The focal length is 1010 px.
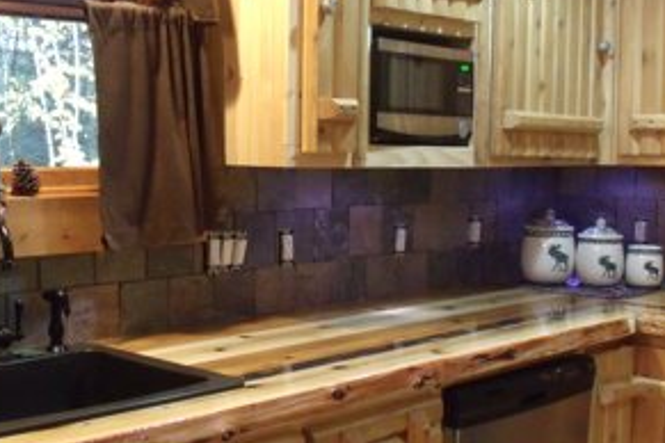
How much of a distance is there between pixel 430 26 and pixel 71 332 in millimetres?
1300

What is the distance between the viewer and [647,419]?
315 centimetres

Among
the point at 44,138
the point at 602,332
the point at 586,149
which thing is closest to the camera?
the point at 44,138

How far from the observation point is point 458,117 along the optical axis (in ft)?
9.81

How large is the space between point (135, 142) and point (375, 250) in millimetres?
1107

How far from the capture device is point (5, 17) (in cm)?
238

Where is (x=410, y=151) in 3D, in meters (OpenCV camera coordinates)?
(0.22, -0.20, 2.84)

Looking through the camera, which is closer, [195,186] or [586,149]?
[195,186]

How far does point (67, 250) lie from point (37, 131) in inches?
12.3

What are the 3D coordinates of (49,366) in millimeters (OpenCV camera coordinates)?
(-654, 335, 2305)

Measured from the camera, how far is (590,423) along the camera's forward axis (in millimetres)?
2984

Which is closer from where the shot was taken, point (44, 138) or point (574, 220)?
point (44, 138)

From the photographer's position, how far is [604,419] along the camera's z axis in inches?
120

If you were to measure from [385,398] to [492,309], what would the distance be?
0.91 meters

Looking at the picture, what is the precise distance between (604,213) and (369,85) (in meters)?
1.66

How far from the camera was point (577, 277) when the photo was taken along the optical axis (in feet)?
12.2

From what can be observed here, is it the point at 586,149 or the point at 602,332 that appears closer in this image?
the point at 602,332

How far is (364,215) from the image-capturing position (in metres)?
3.30

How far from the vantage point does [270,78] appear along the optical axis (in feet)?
8.37

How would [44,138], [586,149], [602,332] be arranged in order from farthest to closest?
[586,149], [602,332], [44,138]

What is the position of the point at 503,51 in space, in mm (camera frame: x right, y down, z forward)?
(524, -523, 3117)

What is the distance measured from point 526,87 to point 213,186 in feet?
3.71

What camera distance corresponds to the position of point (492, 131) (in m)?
3.12
